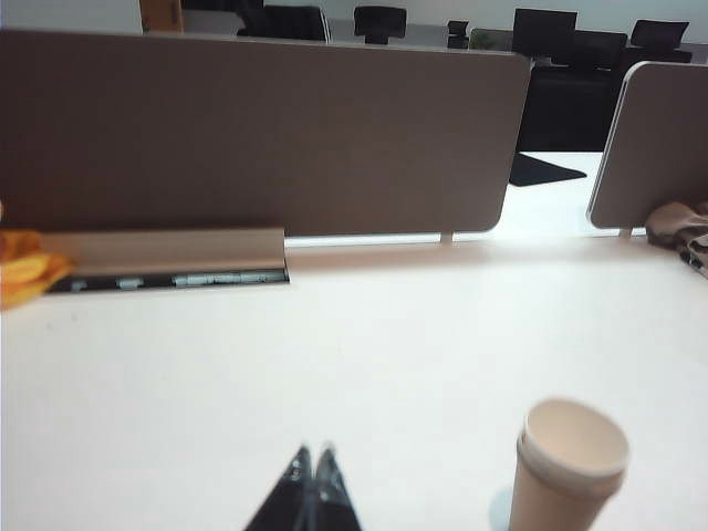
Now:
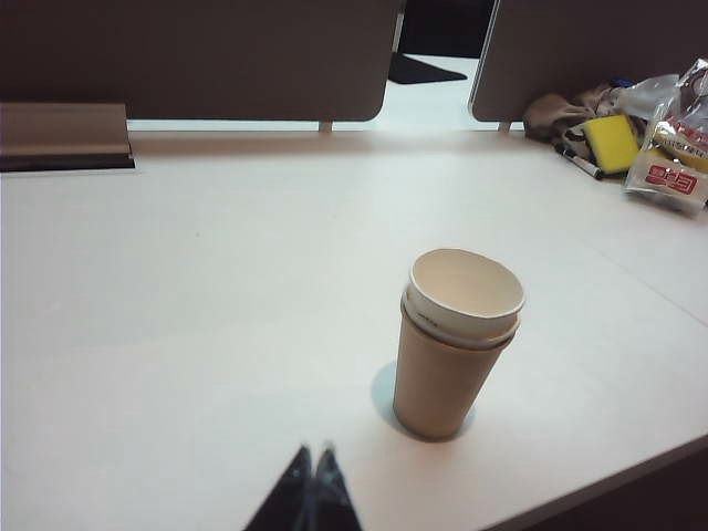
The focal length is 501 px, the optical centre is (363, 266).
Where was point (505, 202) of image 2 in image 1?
[624, 319]
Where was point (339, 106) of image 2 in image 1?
[460, 220]
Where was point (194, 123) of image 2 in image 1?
[335, 236]
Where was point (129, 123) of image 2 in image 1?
[287, 240]
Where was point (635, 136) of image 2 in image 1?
out of view
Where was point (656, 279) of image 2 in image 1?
out of view
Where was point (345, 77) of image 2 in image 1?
[467, 196]
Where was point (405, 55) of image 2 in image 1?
[523, 153]
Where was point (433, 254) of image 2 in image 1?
[546, 406]
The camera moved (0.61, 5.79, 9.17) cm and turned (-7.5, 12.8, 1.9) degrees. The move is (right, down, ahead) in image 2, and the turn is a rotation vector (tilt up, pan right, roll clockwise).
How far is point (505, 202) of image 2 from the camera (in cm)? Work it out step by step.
Same point in image 1: (624, 319)
Lens distortion: small
Without the rotation = (624, 319) rotated by (7.5, -12.8, -1.9) degrees = (494, 245)
Disparity in y = 245 - 202 = 43 px
Pixels from centre = 245 - 266 = -21 px
Depth = (focal length × move down - pixels from centre × move ahead) / disparity = (501 × 5.79 - (-21) × 9.17) / 43 = (2900.79 - (-192.57)) / 43 = 3093.36 / 43 = 71.9 cm
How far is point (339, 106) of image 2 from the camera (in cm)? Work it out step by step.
Same point in image 1: (460, 220)
Lens distortion: small
Without the rotation = (460, 220) rotated by (7.5, -12.8, -1.9) degrees = (345, 152)
Disparity in y = 152 - 106 = 46 px
Pixels from centre = 152 - 266 = -114 px
Depth = (focal length × move down - pixels from centre × move ahead) / disparity = (501 × 5.79 - (-114) × 9.17) / 46 = (2900.79 - (-1045.38)) / 46 = 3946.17 / 46 = 85.8 cm
